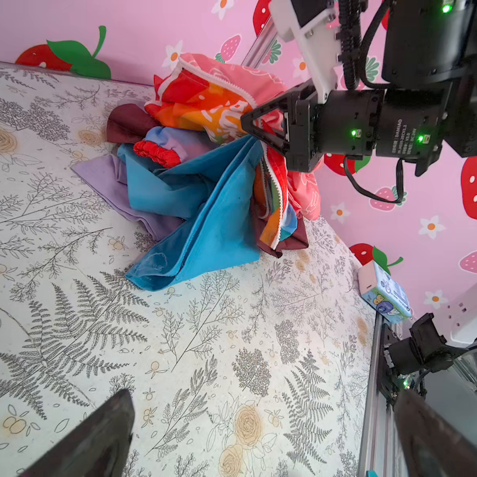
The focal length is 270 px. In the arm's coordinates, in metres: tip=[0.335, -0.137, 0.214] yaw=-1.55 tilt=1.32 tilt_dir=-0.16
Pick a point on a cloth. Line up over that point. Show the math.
Cloth: at (212, 244)
Where the gripper would land: below the picture
Error right in the picture ≈ 0.025 m
Error up in the picture ≈ 0.220 m
Picture right, in the arm's axes = (cos(yaw), sin(yaw)) = (cos(-1.55), sin(-1.55)) = (0.021, -1.000)
Picture up, in the arm's axes = (-sin(yaw), cos(yaw)) = (1.000, 0.021)
Move = error right · picture right + error up · picture up = 0.025 · (0.021, -1.000) + 0.220 · (1.000, 0.021) = (0.221, -0.020) m
Target = tip + move = (0.335, -0.137) + (0.221, -0.020) = (0.556, -0.157) m
Distance to move = √(0.221² + (-0.020)²) = 0.222 m
Lined up before the move (within 0.02 m)? 0.222 ≥ 0.02, so no
